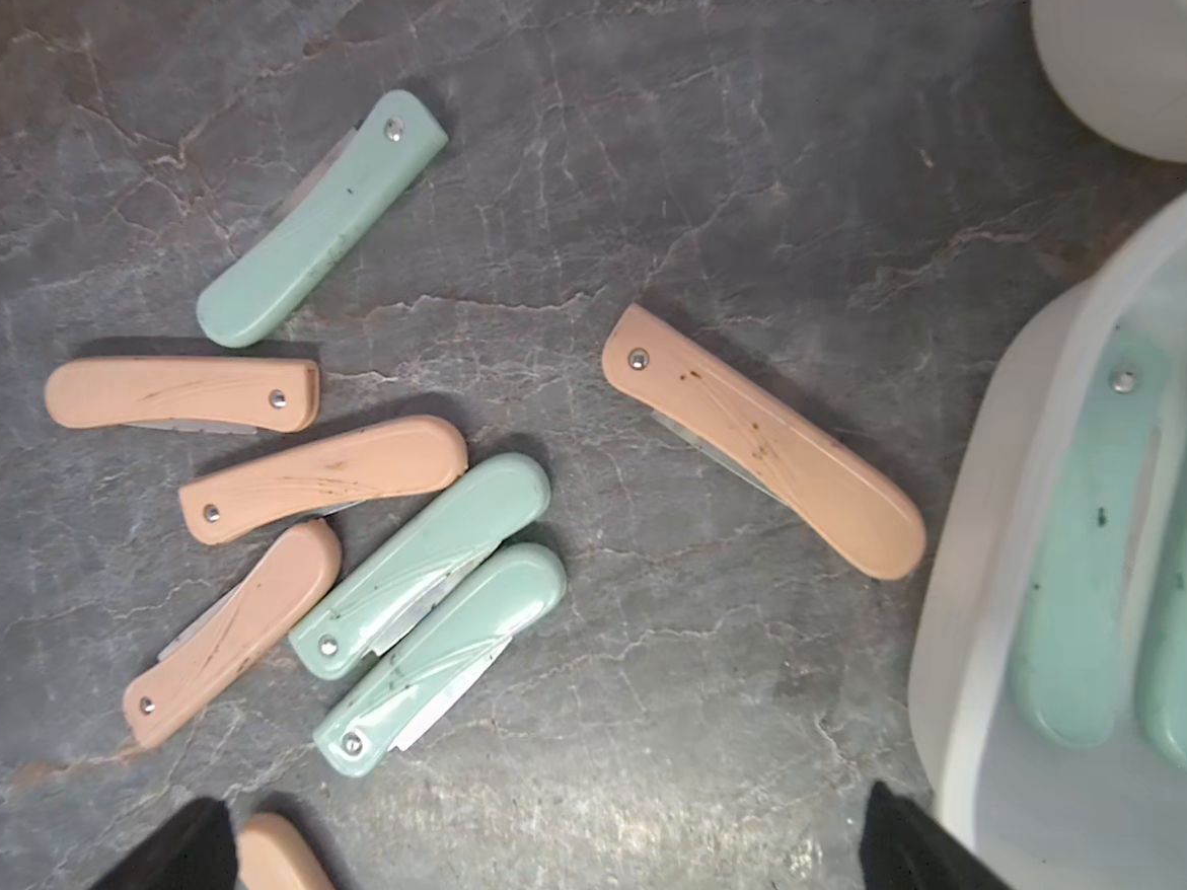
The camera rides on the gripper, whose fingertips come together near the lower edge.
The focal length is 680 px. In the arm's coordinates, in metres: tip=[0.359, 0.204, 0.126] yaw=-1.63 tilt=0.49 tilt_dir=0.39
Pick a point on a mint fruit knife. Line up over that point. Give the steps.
Mint fruit knife: at (384, 153)
Spot straight below the gripper: (624, 628)
Offset right in the image: about -0.074 m
Offset up in the image: about 0.133 m
Image right, in the arm's axes = (cos(yaw), sin(yaw)) = (cos(-1.63), sin(-1.63)) = (-0.059, -0.998)
Image up, in the arm's axes = (-sin(yaw), cos(yaw)) = (0.998, -0.059)
Move = offset right * image right + offset up * image up = -0.074 * (-0.059, -0.998) + 0.133 * (0.998, -0.059) = (0.137, 0.066) m
New position = tip + move = (0.359, 0.204) + (0.137, 0.066) = (0.496, 0.270) m
Distance to move = sqrt(0.137^2 + 0.066^2) = 0.152 m
Lined up to begin with (within 0.02 m)? 0.152 >= 0.02, so no
